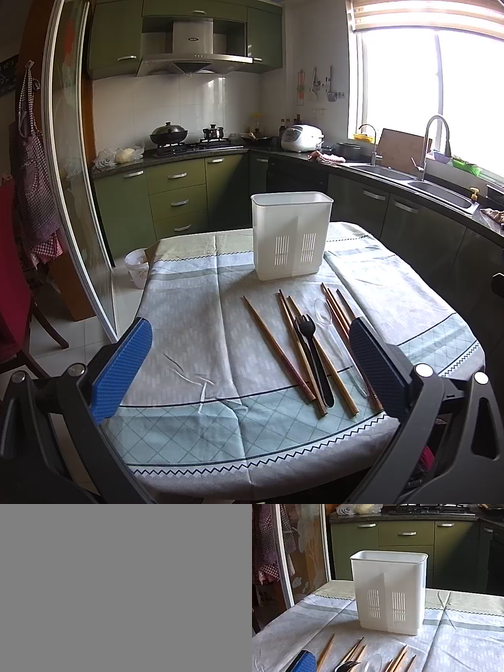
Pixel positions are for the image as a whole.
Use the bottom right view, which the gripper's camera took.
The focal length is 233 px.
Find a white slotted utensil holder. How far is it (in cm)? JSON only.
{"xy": [389, 591], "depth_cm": 43.3}
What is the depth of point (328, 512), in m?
1.828
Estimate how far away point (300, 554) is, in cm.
125.8
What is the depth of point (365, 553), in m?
0.478
